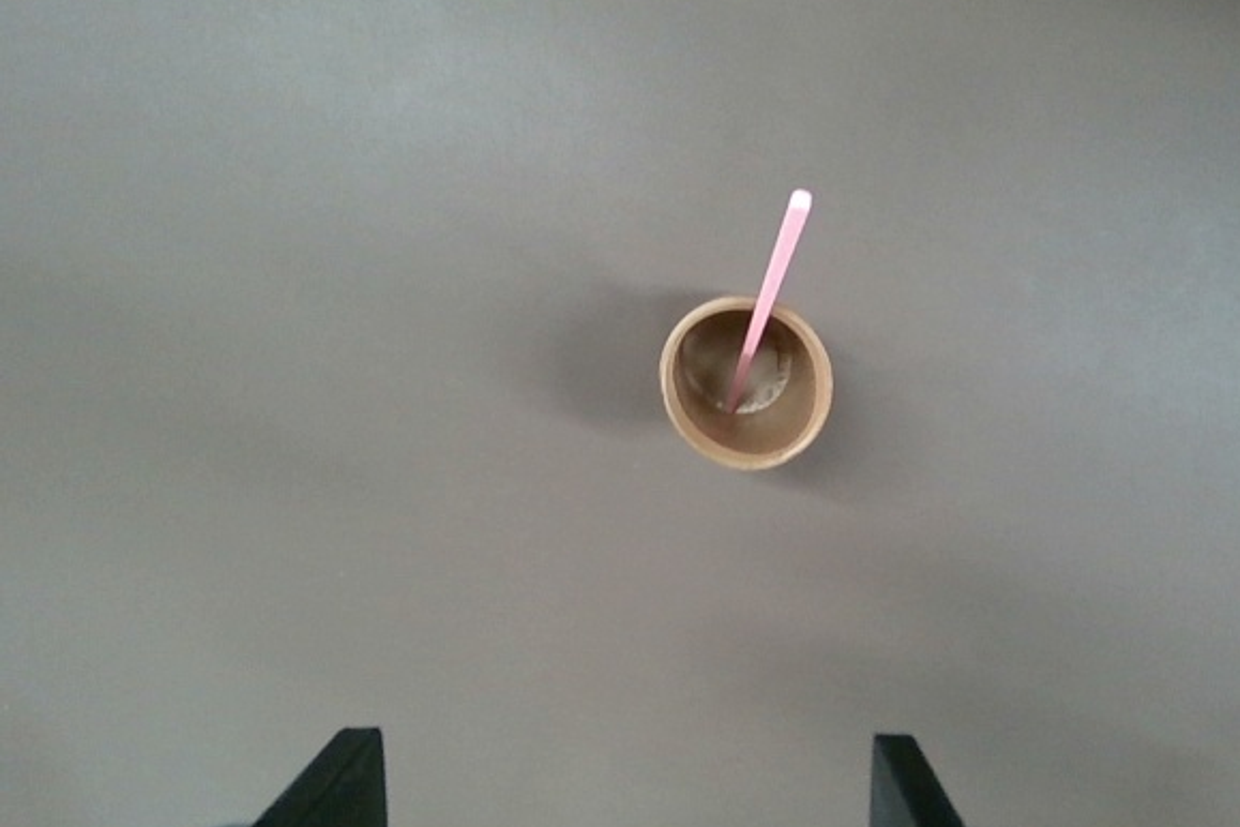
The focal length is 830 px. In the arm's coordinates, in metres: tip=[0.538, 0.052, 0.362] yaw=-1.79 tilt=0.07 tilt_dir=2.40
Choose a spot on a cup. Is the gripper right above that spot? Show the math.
Cup: pixel (716, 435)
Spot straight below the gripper: (688, 442)
Error right in the picture ≈ 0.017 m
Error up in the picture ≈ 0.019 m
Picture right, in the arm's axes = (cos(yaw), sin(yaw)) = (cos(-1.79), sin(-1.79)) = (-0.217, -0.976)
Picture up, in the arm's axes = (-sin(yaw), cos(yaw)) = (0.976, -0.217)
Move = error right × picture right + error up × picture up = 0.017 × (-0.217, -0.976) + 0.019 × (0.976, -0.217) = (0.015, -0.021) m
Target = tip + move = (0.538, 0.052) + (0.015, -0.021) = (0.553, 0.031) m
Distance to move = √(0.015² + (-0.021)²) = 0.026 m
Lined up (within 0.02 m)? 0.026 ≥ 0.02, so no
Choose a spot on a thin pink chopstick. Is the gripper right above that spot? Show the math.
Thin pink chopstick: pixel (802, 200)
Spot straight below the gripper: (688, 442)
Error right in the picture ≈ 0.048 m
Error up in the picture ≈ 0.122 m
Picture right, in the arm's axes = (cos(yaw), sin(yaw)) = (cos(-1.79), sin(-1.79)) = (-0.217, -0.976)
Picture up, in the arm's axes = (-sin(yaw), cos(yaw)) = (0.976, -0.217)
Move = error right × picture right + error up × picture up = 0.048 × (-0.217, -0.976) + 0.122 × (0.976, -0.217) = (0.109, -0.073) m
Target = tip + move = (0.538, 0.052) + (0.109, -0.073) = (0.647, -0.021) m
Distance to move = √(0.109² + (-0.073)²) = 0.131 m
Lined up (within 0.02 m)? 0.131 ≥ 0.02, so no
